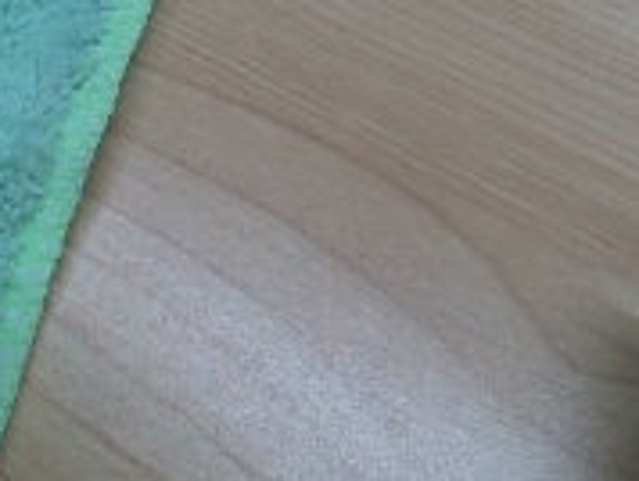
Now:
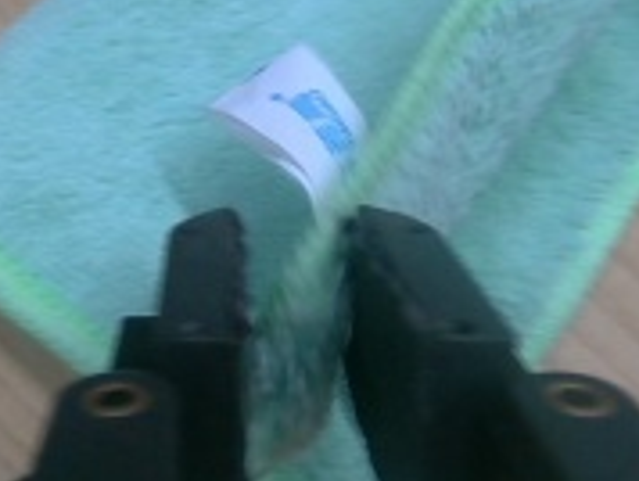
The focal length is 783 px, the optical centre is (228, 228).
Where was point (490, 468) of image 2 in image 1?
on the gripper
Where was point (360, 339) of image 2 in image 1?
on the gripper
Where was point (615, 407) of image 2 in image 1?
on the gripper
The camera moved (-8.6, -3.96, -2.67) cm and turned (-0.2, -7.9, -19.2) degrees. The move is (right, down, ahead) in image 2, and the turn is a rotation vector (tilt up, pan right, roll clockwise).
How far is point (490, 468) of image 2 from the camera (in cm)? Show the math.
Same point in image 1: it moves with the camera, so can't triangulate
Depth by eye ≈ 7.4 cm
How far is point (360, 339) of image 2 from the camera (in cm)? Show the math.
Same point in image 1: it moves with the camera, so can't triangulate
Depth by eye ≈ 9.3 cm
